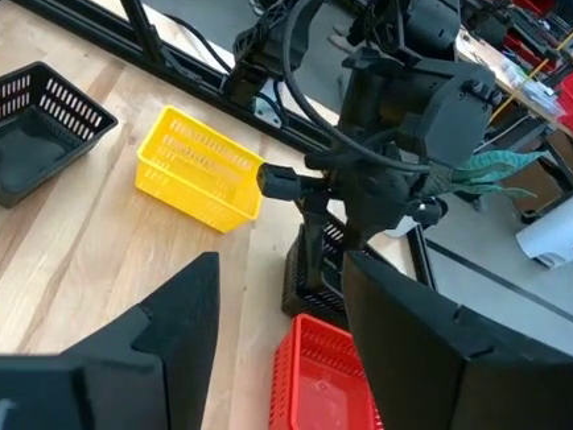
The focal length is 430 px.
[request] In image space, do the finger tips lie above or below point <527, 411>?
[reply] In the camera image, the finger tips are above point <527, 411>.
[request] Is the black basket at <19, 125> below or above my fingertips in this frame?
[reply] The black basket at <19, 125> appears above the fingertips in the frame.
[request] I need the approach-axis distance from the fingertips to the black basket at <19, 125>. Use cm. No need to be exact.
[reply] 37 cm forward.
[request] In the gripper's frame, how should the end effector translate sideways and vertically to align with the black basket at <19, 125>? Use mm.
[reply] You'd move 253 mm left and 37 mm down.
